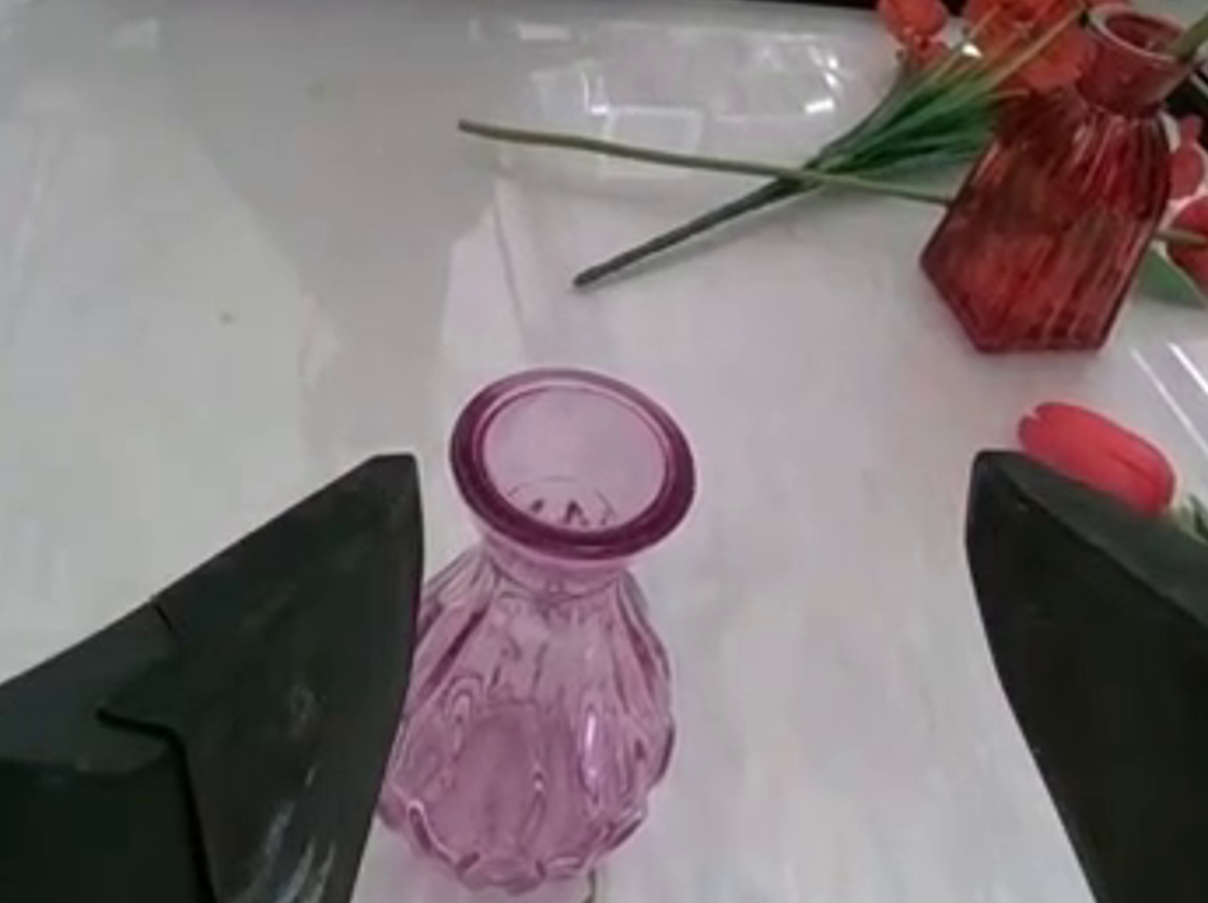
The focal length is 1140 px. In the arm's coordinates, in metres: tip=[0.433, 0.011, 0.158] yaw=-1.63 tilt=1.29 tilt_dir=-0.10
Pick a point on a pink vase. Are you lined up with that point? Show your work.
Pink vase: at (533, 733)
Where the gripper would land if lowered straight down: below the picture
Offset right in the picture ≈ -0.007 m
Offset up in the picture ≈ 0.034 m
Picture right, in the arm's axes = (cos(yaw), sin(yaw)) = (cos(-1.63), sin(-1.63)) = (-0.059, -0.998)
Picture up, in the arm's axes = (-sin(yaw), cos(yaw)) = (0.998, -0.059)
Move = offset right × picture right + offset up × picture up = -0.007 × (-0.059, -0.998) + 0.034 × (0.998, -0.059) = (0.034, 0.005) m
Goal = tip + move = (0.433, 0.011) + (0.034, 0.005) = (0.467, 0.016) m
Length of the move = √(0.034² + 0.005²) = 0.034 m
Lined up (within 0.02 m)? 0.034 ≥ 0.02, so no
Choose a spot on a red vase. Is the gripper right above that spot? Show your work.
Red vase: at (1034, 253)
Where the gripper would land if lowered straight down: below the picture
Offset right in the picture ≈ 0.153 m
Offset up in the picture ≈ 0.236 m
Picture right, in the arm's axes = (cos(yaw), sin(yaw)) = (cos(-1.63), sin(-1.63)) = (-0.059, -0.998)
Picture up, in the arm's axes = (-sin(yaw), cos(yaw)) = (0.998, -0.059)
Move = offset right × picture right + offset up × picture up = 0.153 × (-0.059, -0.998) + 0.236 × (0.998, -0.059) = (0.227, -0.167) m
Goal = tip + move = (0.433, 0.011) + (0.227, -0.167) = (0.660, -0.156) m
Length of the move = √(0.227² + (-0.167)²) = 0.282 m
Lined up (within 0.02 m)? 0.282 ≥ 0.02, so no
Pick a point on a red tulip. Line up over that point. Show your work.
Red tulip: at (1073, 442)
Where the gripper would land if lowered straight down: below the picture
Offset right in the picture ≈ 0.153 m
Offset up in the picture ≈ 0.170 m
Picture right, in the arm's axes = (cos(yaw), sin(yaw)) = (cos(-1.63), sin(-1.63)) = (-0.059, -0.998)
Picture up, in the arm's axes = (-sin(yaw), cos(yaw)) = (0.998, -0.059)
Move = offset right × picture right + offset up × picture up = 0.153 × (-0.059, -0.998) + 0.170 × (0.998, -0.059) = (0.161, -0.163) m
Goal = tip + move = (0.433, 0.011) + (0.161, -0.163) = (0.594, -0.152) m
Length of the move = √(0.161² + (-0.163)²) = 0.229 m
Lined up before moving (within 0.02 m)? 0.229 ≥ 0.02, so no
